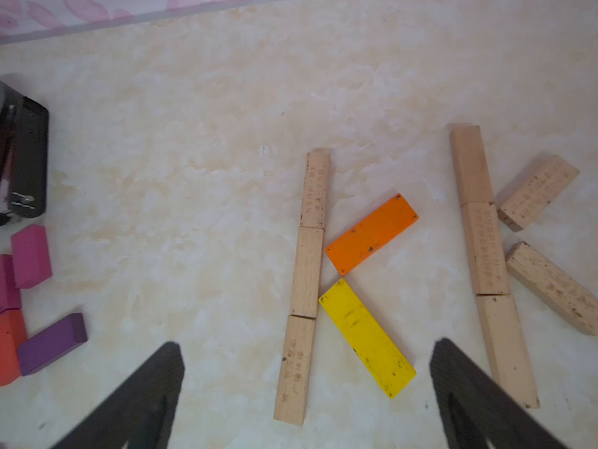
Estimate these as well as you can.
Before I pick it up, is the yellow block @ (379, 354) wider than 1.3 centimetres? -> Yep.
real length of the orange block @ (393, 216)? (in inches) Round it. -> 3
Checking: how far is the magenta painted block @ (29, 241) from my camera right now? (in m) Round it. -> 0.32
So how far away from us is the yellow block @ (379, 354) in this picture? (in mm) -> 238
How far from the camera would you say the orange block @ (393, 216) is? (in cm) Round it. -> 27
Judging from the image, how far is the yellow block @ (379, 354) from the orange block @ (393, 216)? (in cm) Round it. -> 11
